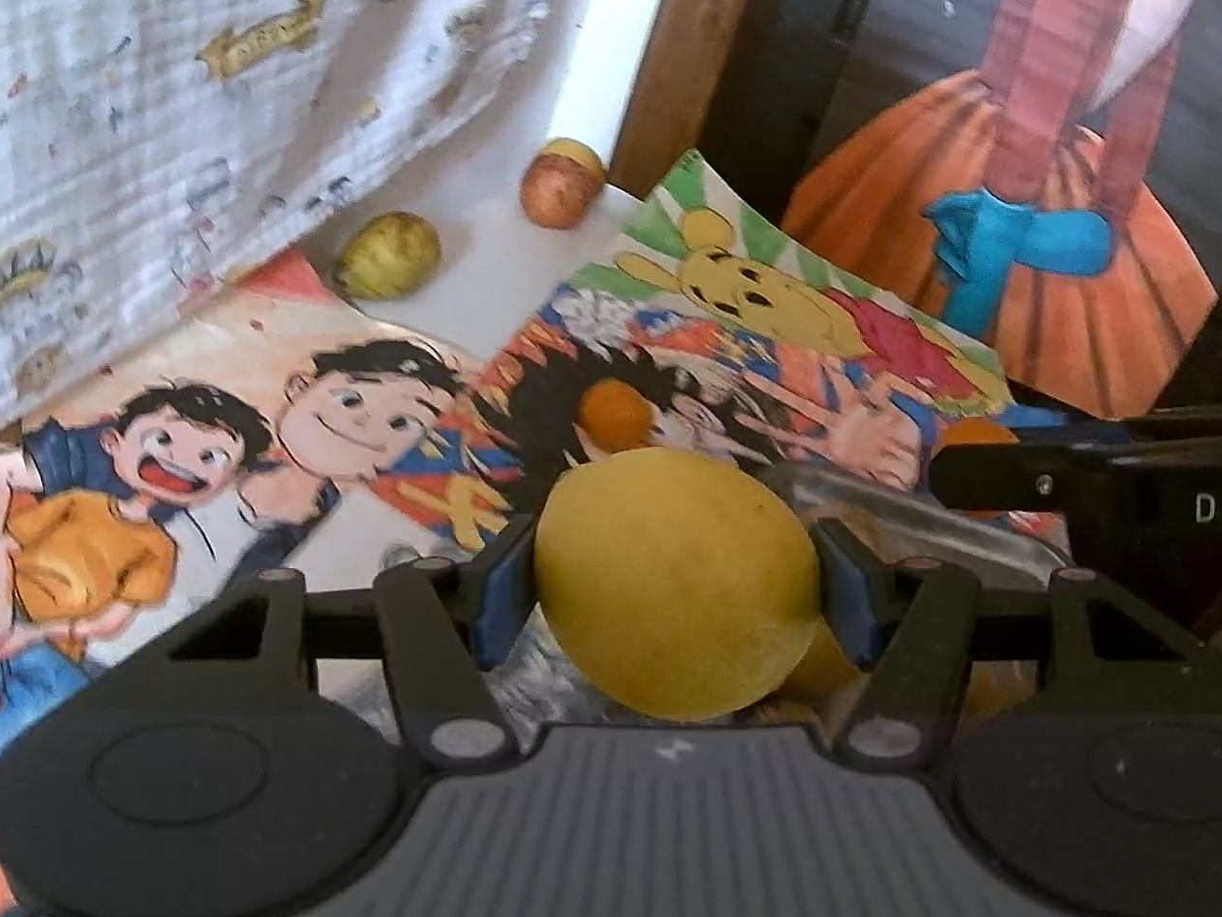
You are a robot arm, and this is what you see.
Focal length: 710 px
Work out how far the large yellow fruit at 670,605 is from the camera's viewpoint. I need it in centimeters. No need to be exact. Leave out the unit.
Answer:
12
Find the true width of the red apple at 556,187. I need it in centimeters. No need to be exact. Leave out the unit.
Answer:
6
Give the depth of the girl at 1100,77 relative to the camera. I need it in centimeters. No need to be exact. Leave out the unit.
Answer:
70
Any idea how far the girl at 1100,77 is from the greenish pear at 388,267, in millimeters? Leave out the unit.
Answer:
804
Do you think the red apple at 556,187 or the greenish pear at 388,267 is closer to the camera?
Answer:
greenish pear
